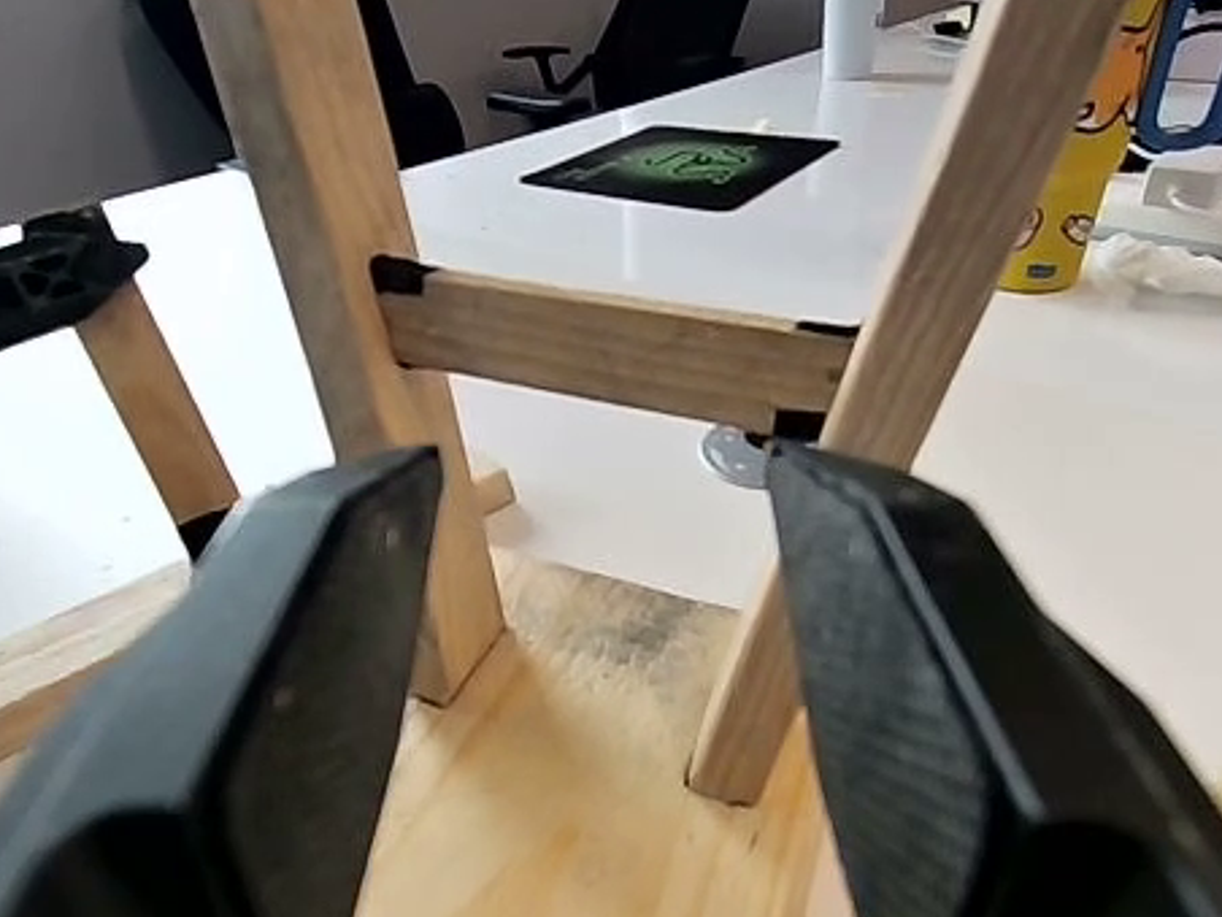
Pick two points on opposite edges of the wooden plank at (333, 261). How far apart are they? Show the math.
True span ≈ 3.4 cm
Edge pixels: (282, 274), (413, 242)
Span in the image = √((413 − 282)² + (274 − 242)²) = 135 px
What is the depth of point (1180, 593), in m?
0.289
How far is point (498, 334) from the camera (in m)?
0.198
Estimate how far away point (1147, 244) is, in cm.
52.3
